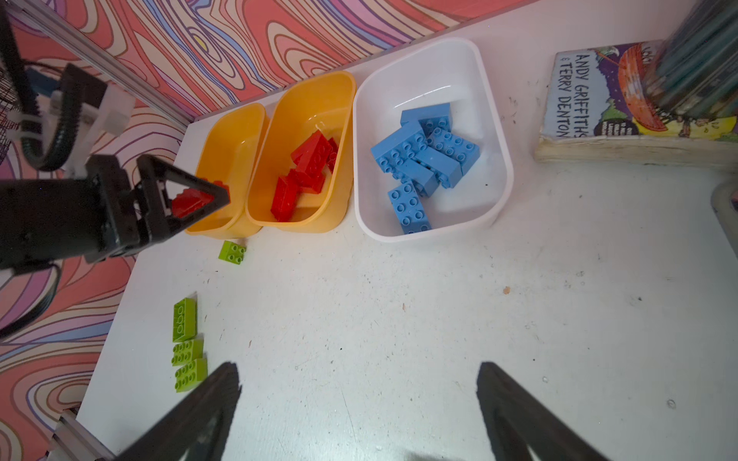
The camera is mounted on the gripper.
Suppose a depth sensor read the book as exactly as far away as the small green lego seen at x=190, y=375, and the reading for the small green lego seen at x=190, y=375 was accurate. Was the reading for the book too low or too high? Too high
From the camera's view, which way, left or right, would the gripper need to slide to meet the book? Right
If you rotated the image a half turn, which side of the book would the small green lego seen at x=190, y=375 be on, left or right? Right
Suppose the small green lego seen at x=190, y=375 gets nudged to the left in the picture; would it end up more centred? No
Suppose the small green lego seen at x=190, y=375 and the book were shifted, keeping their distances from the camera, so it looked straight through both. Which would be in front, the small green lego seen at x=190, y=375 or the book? The book
